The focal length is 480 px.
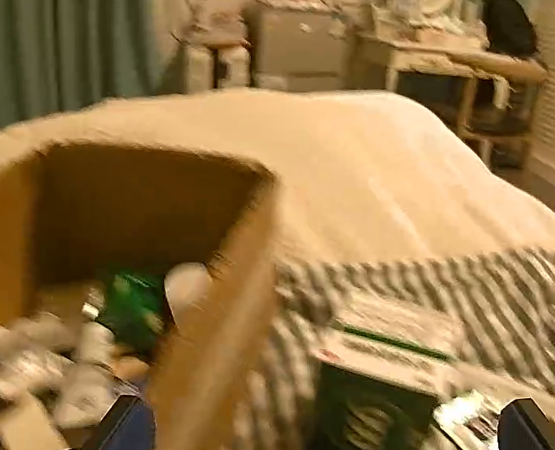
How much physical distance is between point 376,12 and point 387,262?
2193mm

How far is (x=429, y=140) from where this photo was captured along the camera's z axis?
2.494ft

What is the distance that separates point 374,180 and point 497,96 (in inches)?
84.37

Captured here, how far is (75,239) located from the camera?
0.416 metres

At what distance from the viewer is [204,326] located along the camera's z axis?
0.705ft

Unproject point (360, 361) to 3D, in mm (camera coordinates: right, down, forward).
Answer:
(46, 76, 258)

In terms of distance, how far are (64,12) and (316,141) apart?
206.1 cm

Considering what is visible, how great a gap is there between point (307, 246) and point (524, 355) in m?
0.242

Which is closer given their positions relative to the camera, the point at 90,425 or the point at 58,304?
the point at 90,425

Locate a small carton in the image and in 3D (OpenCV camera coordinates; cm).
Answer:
[379,401], at (5.7, 10.0, 25.4)

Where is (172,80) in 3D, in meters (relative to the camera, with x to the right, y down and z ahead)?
(-0.539, -0.735, 2.311)

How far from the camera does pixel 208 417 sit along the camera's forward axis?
9.14 inches

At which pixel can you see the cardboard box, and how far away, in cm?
(204, 361), 22.0 cm

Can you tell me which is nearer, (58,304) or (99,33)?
(58,304)

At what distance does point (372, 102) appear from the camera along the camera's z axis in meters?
0.829

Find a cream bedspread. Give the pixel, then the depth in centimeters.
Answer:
(343, 160), 64.2 centimeters

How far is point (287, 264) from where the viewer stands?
0.464 metres

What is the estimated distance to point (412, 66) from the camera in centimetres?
215.8

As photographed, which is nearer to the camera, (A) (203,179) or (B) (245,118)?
(A) (203,179)

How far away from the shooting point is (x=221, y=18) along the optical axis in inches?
84.91
